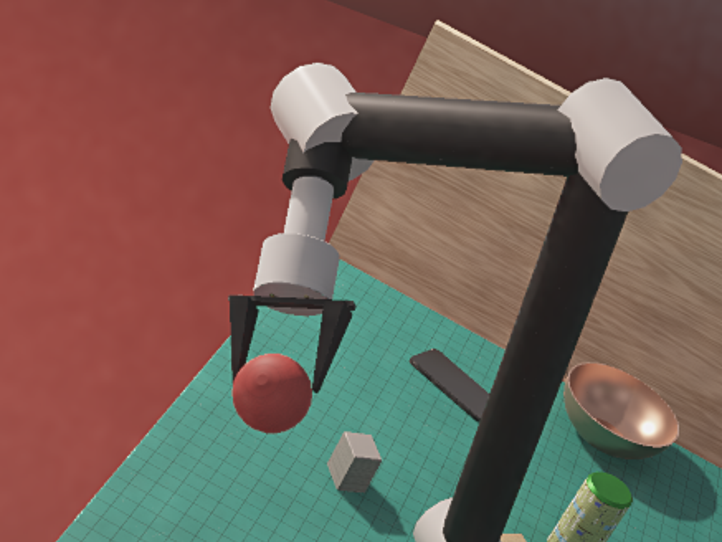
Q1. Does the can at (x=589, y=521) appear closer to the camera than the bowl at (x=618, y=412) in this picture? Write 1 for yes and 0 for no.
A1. 1

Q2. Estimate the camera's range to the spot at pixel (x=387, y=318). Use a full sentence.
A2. The spot at pixel (x=387, y=318) has a depth from the camera of 2.30 m.

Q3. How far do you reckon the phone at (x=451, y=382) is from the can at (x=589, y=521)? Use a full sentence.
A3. The segment joining the phone at (x=451, y=382) and the can at (x=589, y=521) has a length of 0.36 m.

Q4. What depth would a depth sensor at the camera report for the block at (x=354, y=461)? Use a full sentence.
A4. From the lens, the block at (x=354, y=461) is about 1.88 m away.

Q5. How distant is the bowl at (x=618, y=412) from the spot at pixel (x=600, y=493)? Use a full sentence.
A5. A straight line from the spot at pixel (x=600, y=493) to the bowl at (x=618, y=412) would be 0.42 m long.

